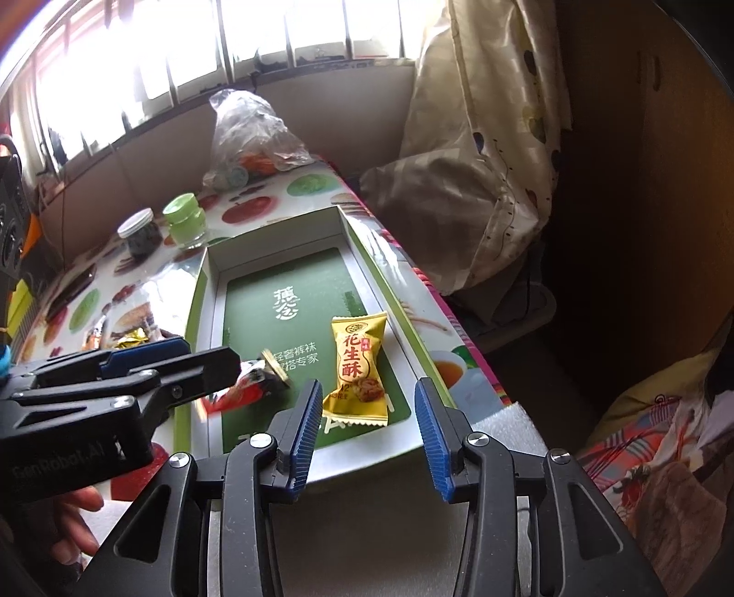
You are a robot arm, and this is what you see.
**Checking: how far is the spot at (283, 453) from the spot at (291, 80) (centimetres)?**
roughly 69.3 centimetres

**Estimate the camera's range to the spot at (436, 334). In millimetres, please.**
roughly 199 millimetres

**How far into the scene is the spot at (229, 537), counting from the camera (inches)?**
roughly 1.6 inches

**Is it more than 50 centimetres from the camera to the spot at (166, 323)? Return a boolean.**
false

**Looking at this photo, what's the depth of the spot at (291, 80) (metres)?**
roughly 0.456 metres

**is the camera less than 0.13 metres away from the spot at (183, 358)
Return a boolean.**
true

